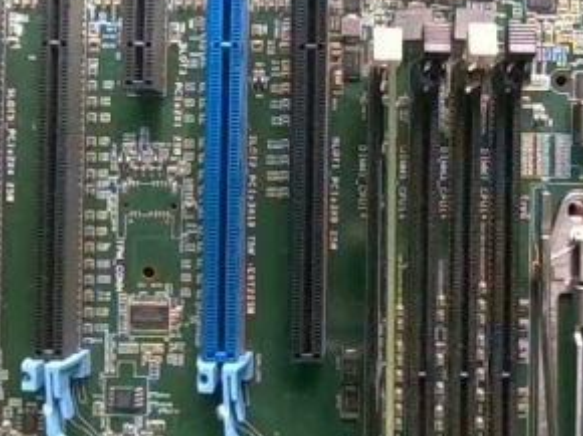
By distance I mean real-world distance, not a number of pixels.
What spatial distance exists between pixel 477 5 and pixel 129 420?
13.7cm

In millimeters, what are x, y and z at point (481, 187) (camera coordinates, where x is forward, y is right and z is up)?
(195, 48, 8)

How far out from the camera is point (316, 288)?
196mm

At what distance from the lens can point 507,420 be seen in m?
0.197

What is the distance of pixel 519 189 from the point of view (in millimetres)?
195

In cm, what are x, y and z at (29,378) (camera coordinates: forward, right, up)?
(19.3, -6.1, -3.8)

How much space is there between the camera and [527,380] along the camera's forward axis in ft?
0.645

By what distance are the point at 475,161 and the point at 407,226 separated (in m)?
0.023

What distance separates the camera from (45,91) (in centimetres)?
19.6

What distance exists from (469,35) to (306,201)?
0.056m

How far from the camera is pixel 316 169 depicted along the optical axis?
0.195m

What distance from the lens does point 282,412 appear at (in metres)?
0.202

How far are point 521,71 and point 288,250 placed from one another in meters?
0.072

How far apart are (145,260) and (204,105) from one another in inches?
1.63

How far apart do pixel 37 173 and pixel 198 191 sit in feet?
0.132

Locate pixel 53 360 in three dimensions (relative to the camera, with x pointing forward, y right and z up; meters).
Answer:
(0.194, -0.056, -0.034)

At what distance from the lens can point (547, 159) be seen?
0.641 ft

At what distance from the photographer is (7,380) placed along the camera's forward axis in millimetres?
206
